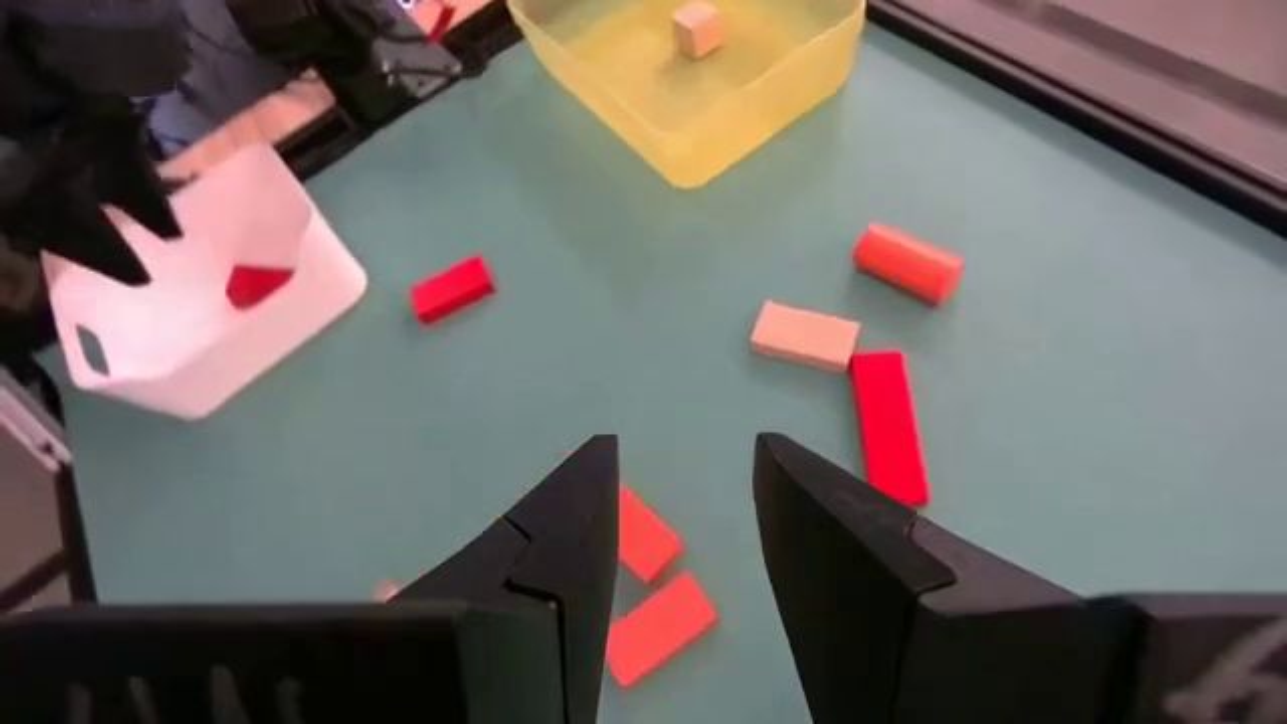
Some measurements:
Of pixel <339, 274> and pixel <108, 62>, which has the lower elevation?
Pixel <339, 274>
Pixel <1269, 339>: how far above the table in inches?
~0.0 in
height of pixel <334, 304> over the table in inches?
~0.6 in
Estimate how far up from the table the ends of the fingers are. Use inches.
~10.7 in
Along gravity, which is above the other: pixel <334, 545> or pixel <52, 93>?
Pixel <52, 93>
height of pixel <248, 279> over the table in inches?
~0.8 in
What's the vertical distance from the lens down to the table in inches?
~14.8 in
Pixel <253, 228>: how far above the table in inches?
~1.1 in
